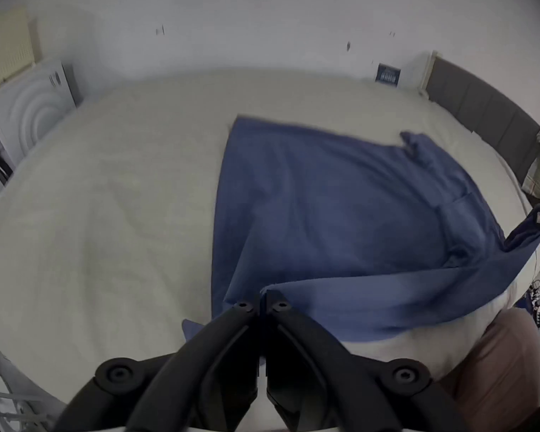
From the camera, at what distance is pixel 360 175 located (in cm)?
33.8

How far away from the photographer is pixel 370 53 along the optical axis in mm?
805

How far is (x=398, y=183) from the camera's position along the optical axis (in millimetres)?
336

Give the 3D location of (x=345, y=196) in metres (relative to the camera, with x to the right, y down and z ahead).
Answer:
(0.119, -0.030, 0.304)

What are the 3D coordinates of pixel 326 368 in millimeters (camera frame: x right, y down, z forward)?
(18, 47, 50)

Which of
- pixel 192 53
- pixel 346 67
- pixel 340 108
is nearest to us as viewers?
pixel 340 108

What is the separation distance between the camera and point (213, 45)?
2.411 feet

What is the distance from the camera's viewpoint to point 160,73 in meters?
0.795

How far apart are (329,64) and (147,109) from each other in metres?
0.949

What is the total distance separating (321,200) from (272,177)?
85 mm

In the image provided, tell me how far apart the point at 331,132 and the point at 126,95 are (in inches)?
30.65

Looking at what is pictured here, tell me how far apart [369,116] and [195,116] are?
0.493 metres

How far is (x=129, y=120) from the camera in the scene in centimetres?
42.9

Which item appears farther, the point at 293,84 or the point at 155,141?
the point at 293,84

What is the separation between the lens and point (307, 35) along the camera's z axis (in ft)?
2.427

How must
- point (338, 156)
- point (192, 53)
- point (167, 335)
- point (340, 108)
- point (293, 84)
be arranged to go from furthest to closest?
1. point (192, 53)
2. point (293, 84)
3. point (340, 108)
4. point (338, 156)
5. point (167, 335)

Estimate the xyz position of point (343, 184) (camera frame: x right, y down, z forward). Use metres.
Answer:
(0.123, -0.051, 0.320)

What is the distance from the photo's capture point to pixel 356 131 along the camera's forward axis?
1.455 ft

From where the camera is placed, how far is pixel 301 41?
2.504 feet

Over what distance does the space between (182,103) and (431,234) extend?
0.673 m

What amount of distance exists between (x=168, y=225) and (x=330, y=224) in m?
0.222

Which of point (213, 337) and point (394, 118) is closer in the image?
point (213, 337)

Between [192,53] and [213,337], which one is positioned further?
[192,53]
